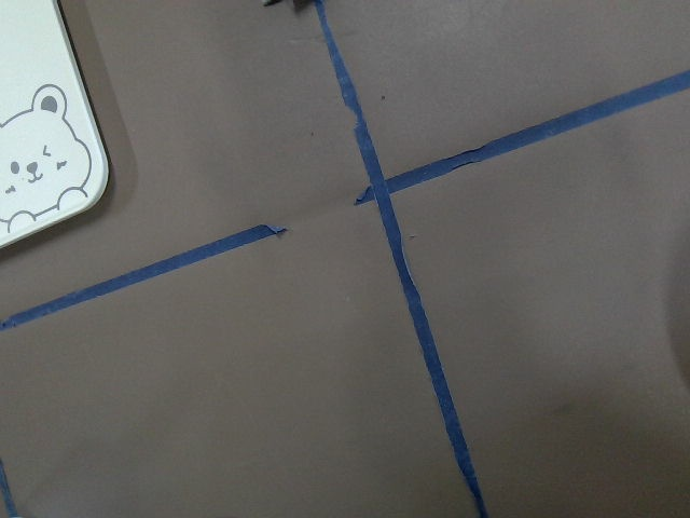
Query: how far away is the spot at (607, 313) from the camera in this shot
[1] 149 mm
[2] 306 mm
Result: 2
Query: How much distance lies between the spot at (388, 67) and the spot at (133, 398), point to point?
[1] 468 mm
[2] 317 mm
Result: 2
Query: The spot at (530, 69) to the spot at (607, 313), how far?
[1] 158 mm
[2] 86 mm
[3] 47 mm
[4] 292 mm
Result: 1
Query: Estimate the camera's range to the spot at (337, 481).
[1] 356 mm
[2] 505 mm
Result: 1
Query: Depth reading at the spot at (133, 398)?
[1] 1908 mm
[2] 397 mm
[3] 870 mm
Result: 2
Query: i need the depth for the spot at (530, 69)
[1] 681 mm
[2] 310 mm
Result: 2
